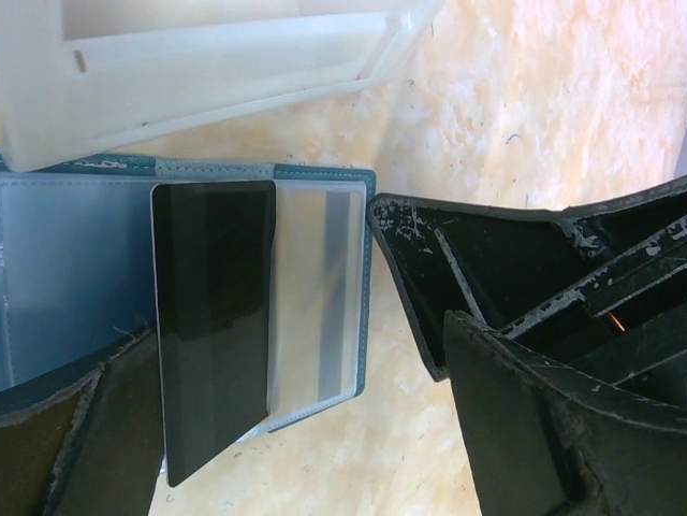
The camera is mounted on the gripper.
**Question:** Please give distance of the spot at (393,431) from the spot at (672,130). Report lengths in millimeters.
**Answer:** 563 millimeters.

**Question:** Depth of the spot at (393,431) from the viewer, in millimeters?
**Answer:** 253 millimeters.

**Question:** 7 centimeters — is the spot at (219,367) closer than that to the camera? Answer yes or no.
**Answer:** No.

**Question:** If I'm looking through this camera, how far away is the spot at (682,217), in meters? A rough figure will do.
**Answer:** 0.12 meters.

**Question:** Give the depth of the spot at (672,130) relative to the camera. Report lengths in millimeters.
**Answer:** 591 millimeters.

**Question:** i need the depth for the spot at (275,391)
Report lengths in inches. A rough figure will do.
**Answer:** 7 inches.

